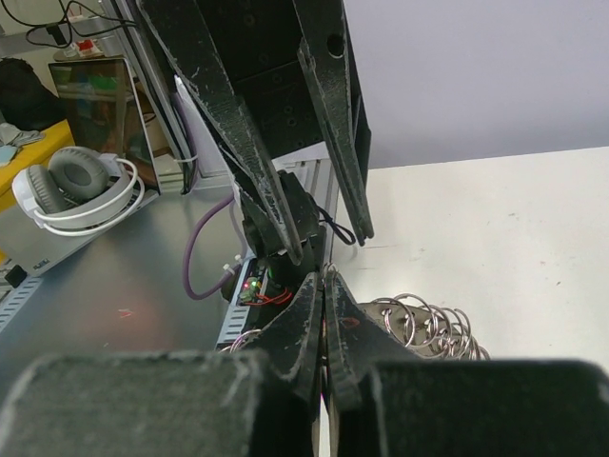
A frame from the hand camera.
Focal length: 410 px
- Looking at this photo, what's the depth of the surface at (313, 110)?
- Maybe 0.179 metres.
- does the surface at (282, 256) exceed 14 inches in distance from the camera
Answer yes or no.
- Yes.
